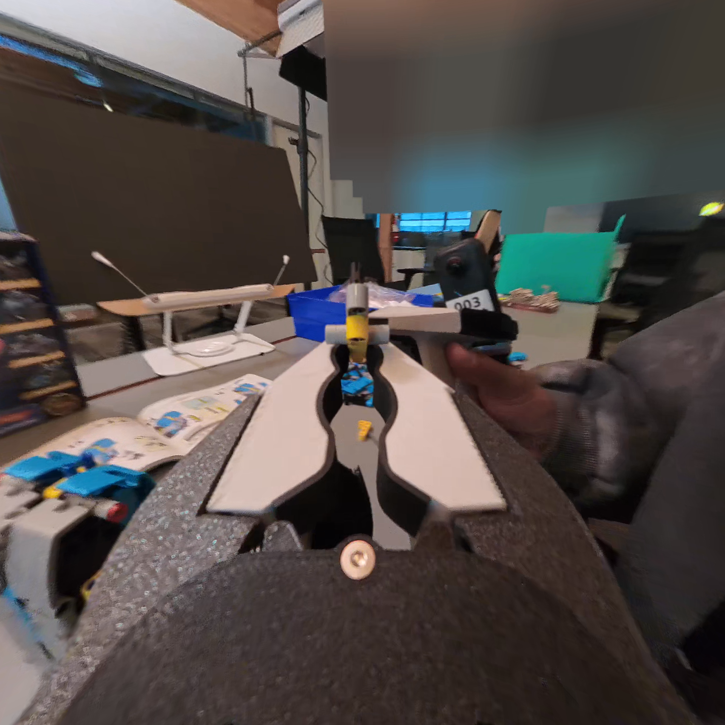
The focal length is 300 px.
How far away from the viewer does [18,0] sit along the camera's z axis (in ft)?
7.64

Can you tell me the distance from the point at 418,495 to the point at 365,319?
62mm

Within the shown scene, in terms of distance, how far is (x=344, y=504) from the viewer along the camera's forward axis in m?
0.13

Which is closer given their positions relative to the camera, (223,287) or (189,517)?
(189,517)

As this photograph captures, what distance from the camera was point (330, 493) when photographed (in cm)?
7.3

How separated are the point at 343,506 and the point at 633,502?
0.25m

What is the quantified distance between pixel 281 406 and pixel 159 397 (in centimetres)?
47.4

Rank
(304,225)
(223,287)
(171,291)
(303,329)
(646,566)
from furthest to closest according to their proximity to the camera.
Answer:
(303,329) → (304,225) → (223,287) → (171,291) → (646,566)

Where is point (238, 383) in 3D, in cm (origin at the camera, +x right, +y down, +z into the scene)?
(-20.4, 3.5, 50.1)

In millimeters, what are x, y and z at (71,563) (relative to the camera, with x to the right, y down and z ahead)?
(-126, 87, 132)

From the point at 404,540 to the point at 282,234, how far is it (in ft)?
1.97

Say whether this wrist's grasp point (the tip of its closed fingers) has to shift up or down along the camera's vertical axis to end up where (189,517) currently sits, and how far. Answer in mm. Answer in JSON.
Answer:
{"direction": "down", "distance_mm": 46}

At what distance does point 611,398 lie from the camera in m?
0.25

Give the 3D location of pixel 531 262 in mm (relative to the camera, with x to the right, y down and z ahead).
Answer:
(710, -420, 1275)

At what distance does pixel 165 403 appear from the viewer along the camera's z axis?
41.5 cm

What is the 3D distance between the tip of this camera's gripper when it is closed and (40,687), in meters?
0.26

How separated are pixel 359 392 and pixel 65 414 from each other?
1.326ft

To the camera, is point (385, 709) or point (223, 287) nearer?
point (385, 709)

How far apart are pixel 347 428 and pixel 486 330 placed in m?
0.25

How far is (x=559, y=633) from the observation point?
0.04 m

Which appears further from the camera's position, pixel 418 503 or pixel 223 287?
pixel 223 287

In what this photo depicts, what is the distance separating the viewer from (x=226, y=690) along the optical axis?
3.9cm

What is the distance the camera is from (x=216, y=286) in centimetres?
53.8

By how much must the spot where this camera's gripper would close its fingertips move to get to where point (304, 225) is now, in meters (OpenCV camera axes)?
(-0.128, -0.287, 0.516)

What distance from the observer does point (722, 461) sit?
15.4 centimetres

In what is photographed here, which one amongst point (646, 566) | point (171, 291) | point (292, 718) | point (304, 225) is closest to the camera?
point (292, 718)

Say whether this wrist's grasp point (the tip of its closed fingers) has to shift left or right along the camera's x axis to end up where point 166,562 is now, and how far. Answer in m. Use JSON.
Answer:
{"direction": "left", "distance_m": 0.035}
